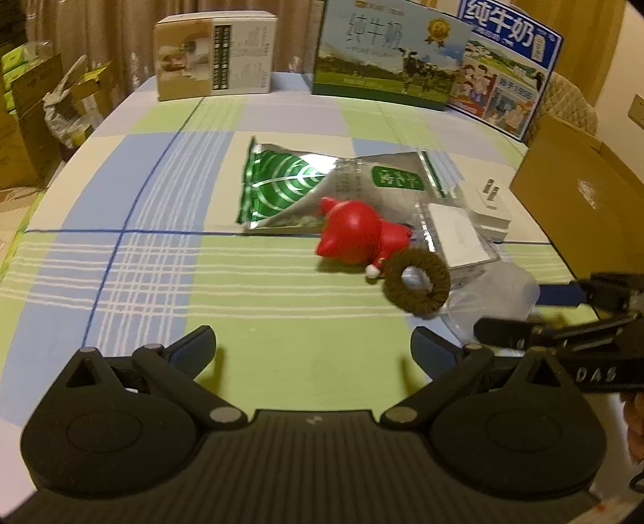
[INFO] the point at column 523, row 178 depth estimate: 32.4 cm.
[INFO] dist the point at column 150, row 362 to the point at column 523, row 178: 43.3 cm.
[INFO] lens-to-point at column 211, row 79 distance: 37.6 cm.
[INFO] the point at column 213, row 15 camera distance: 32.1 cm.
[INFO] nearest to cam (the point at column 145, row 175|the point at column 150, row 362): The point at column 150, row 362.
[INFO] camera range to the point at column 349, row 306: 20.0 cm.
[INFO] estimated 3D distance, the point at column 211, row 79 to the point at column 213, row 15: 10.8 cm.
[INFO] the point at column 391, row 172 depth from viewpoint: 24.6 cm.
